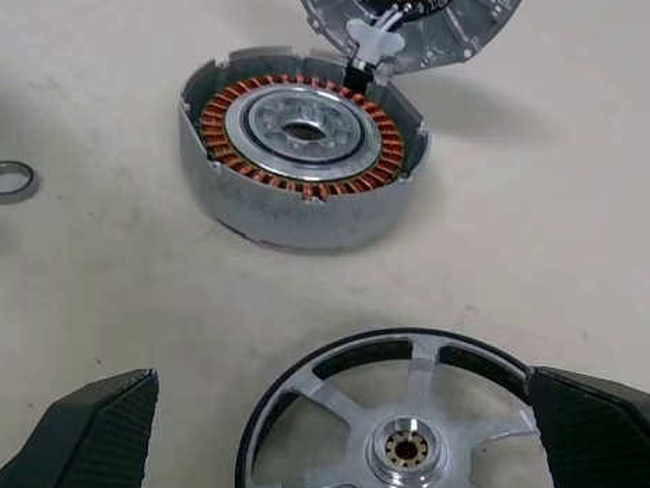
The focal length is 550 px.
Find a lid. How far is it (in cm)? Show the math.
Location: (394, 31)
Edges: (316, 32), (498, 32)
Size in the image = 498 - 316 = 182 px
True size ~ 7.1 cm
Depth = focal length * true size / size in the image = 550 * 7.1 / 182 = 21.5 cm
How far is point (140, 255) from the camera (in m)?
0.193
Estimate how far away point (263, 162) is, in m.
0.196
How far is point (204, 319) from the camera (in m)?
0.181
